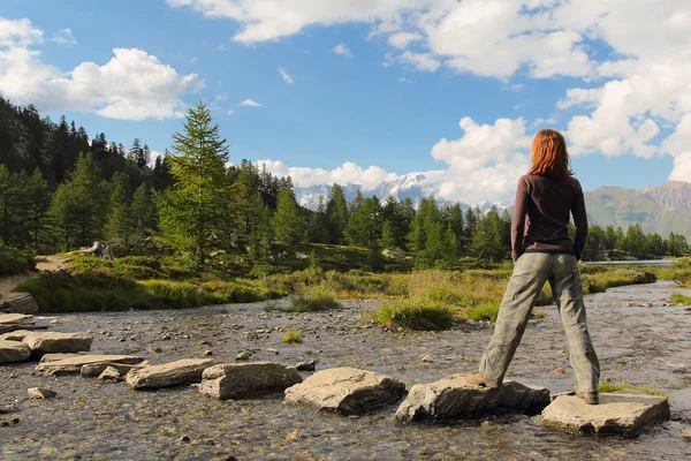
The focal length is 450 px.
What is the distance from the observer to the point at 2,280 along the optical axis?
24344 millimetres

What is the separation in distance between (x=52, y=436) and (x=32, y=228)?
79.7 meters

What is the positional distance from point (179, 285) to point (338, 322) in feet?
50.0

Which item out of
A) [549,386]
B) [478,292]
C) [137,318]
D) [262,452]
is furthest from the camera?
[478,292]

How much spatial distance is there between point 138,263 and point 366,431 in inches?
1490

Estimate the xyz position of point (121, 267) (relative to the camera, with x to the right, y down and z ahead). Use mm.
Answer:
(-17031, 2846, 34250)

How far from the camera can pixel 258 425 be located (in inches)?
201

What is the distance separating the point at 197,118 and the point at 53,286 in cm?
1492

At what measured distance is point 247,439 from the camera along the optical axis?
4.66 metres

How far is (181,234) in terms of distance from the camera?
99.6ft

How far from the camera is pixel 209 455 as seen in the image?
420 cm

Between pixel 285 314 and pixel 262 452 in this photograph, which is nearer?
pixel 262 452

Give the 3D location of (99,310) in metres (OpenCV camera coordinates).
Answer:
(-11.68, 3.80, 21.39)

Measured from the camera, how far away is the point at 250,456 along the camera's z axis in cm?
419

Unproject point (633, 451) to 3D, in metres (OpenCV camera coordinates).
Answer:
(2.73, 2.08, 4.26)

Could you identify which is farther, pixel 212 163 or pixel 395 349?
pixel 212 163

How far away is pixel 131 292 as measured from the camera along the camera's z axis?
2442 cm

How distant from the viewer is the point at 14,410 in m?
5.62

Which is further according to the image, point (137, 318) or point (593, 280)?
point (593, 280)

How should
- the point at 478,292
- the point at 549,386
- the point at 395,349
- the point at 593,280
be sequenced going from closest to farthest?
the point at 549,386 < the point at 395,349 < the point at 478,292 < the point at 593,280

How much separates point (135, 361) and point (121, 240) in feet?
193

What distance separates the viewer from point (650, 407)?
4.90 m

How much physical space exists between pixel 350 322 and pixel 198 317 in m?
6.71
